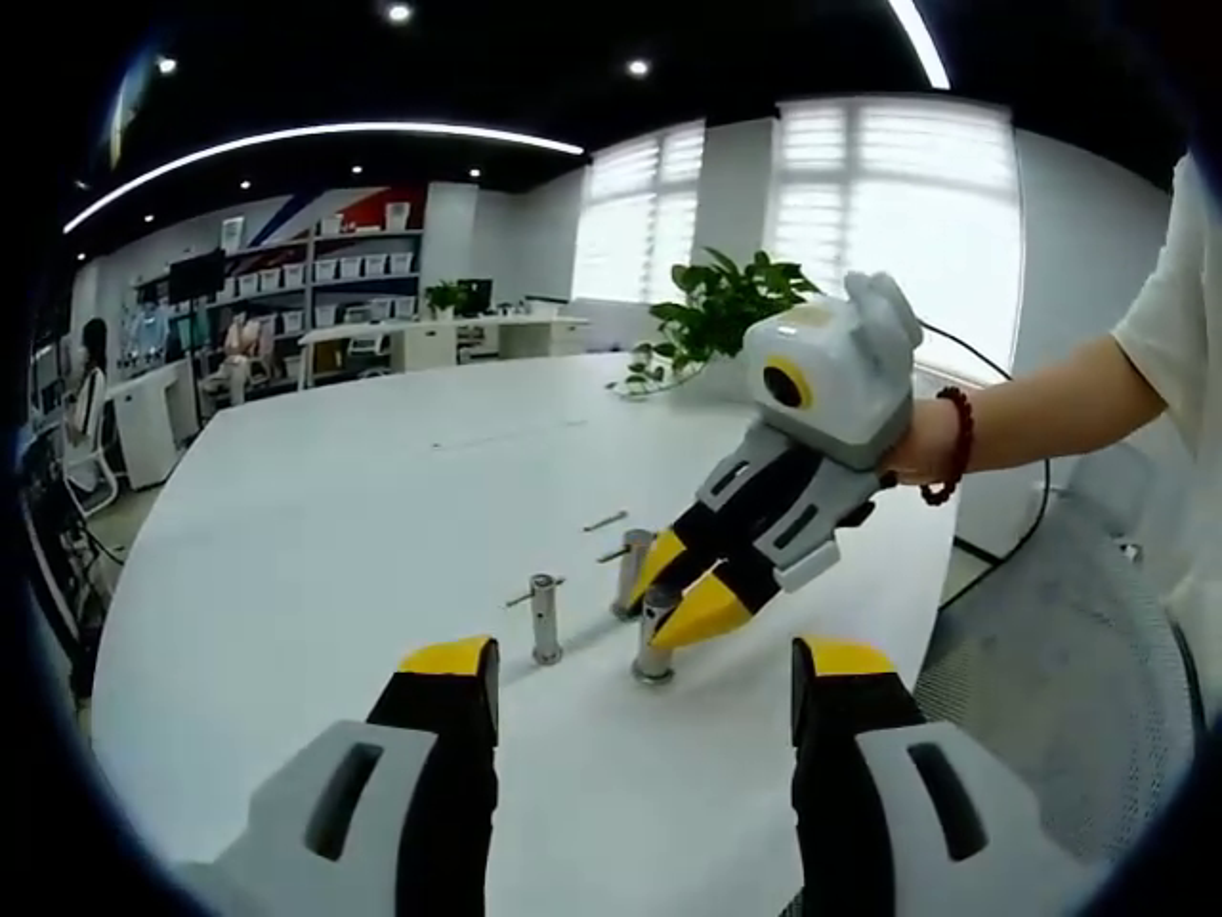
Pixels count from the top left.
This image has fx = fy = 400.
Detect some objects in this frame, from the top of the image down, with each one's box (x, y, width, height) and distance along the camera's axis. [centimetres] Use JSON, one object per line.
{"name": "white window blind", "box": [573, 122, 132, 182], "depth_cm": 326.9}
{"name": "green potted plant", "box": [624, 248, 197, 146], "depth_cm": 84.2}
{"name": "white storage bin", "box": [363, 254, 25, 23], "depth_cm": 362.0}
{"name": "white office desk", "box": [298, 315, 290, 75], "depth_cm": 253.4}

